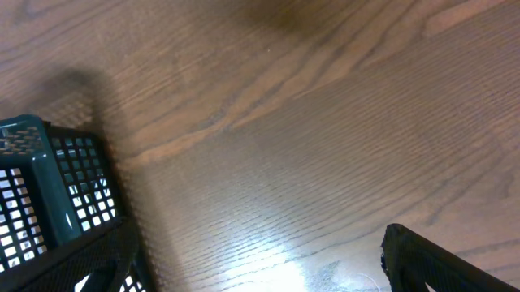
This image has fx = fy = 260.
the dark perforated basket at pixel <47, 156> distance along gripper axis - 0.14m
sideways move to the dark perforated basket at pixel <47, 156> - Left: 0.19m
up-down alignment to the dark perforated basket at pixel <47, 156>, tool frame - Down: 0.04m
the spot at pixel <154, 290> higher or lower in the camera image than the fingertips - Lower
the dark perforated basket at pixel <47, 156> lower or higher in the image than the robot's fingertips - Higher
